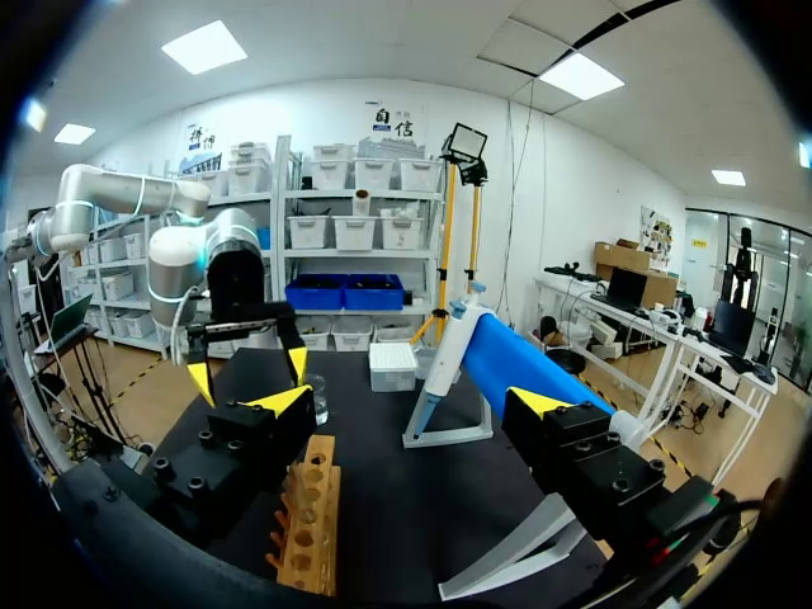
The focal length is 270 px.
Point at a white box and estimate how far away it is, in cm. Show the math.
Pixel: (353, 229)
Opposite edges: (335, 233), (373, 233)
Apparent size = 373 − 335 = 38 px
True size ≈ 25.4 cm
Depth = focal length × true size / apparent size = 270 × 25.4 / 38 = 180.5 cm
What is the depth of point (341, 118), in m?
1.98
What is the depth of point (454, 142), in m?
1.48
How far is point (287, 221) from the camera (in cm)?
173.0
